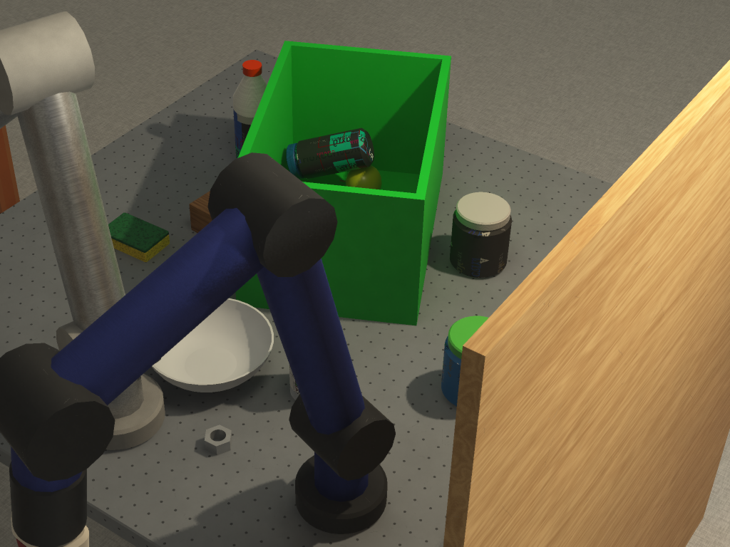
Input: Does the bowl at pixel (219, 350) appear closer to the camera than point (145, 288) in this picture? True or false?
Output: false
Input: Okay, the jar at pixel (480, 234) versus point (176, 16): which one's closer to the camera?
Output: jar at pixel (480, 234)
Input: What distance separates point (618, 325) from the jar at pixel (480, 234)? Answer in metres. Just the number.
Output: 0.56
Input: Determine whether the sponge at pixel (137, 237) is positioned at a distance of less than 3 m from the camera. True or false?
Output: true
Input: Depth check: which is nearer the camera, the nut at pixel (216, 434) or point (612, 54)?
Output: nut at pixel (216, 434)
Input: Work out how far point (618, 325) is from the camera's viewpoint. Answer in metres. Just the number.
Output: 1.26
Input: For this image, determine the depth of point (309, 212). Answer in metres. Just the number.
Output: 1.14
